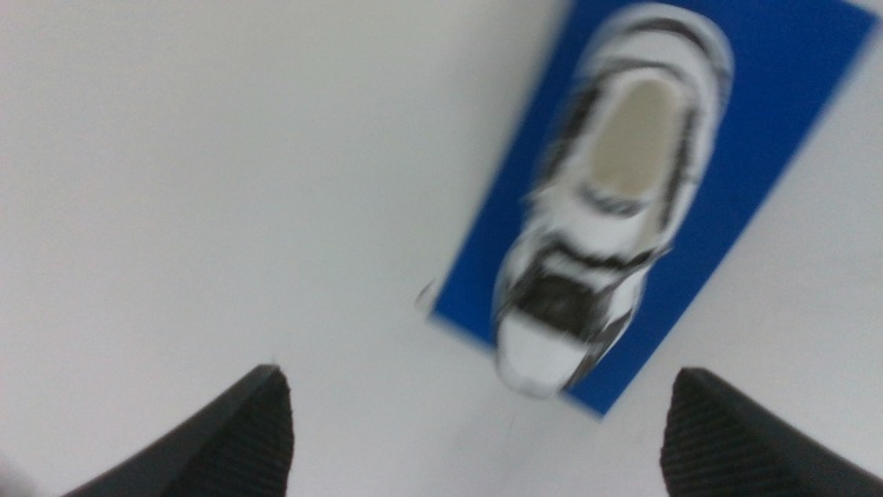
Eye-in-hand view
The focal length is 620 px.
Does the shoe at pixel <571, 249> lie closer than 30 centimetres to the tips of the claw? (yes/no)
Yes
